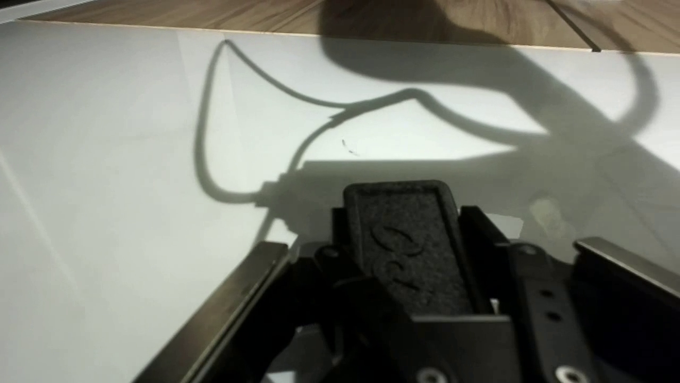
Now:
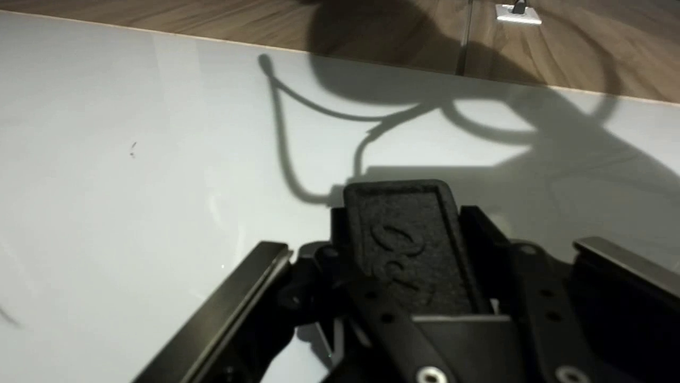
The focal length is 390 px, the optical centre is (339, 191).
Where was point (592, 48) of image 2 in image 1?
out of view
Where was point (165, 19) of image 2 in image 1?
[252, 21]
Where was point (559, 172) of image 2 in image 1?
out of view
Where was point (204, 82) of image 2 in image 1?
[351, 78]
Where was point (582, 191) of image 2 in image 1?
out of view
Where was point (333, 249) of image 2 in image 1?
on the gripper
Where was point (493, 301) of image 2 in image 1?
on the gripper
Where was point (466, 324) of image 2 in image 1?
on the gripper
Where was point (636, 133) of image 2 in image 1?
out of view
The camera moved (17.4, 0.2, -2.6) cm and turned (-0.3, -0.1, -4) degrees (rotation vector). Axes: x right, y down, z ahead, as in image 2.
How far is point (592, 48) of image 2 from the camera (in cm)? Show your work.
Match in image 1: out of view, so can't triangulate
Depth by eye ≈ 64.3 cm
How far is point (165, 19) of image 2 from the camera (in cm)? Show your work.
Match in image 1: (252, 21)
Lens distortion: small
Corrected for the turn = (252, 21) rotated by (0.3, 0.1, 4) degrees = (265, 13)
Parallax in x = 265 - 165 = 100 px
Pixels from centre = 265 - 339 = -74 px
Depth = (focal length × move right - pixels from centre × move ahead) / parallax = (390 × 17.4 - (-74) × (-2.6)) / 100 = (6786 - 192.4) / 100 = 6593.6 / 100 = 65.9 cm
